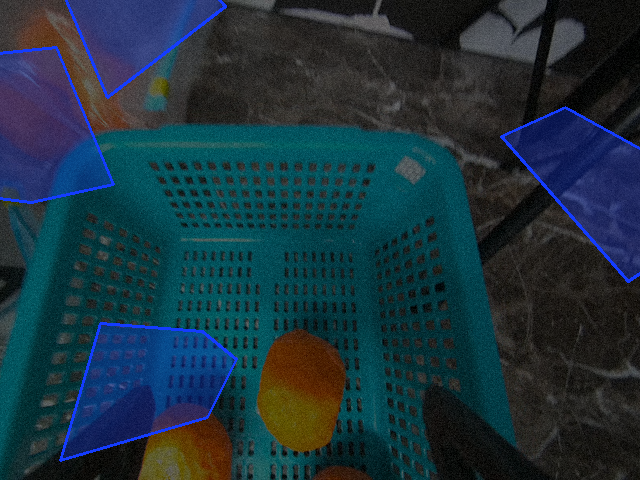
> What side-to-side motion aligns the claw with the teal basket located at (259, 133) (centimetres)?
2.0 to the left
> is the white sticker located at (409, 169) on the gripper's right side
Yep
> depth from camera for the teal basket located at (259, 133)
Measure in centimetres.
18.1
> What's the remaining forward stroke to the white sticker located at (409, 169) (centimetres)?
12.8
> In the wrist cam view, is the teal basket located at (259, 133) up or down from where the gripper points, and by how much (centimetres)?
7.1 up
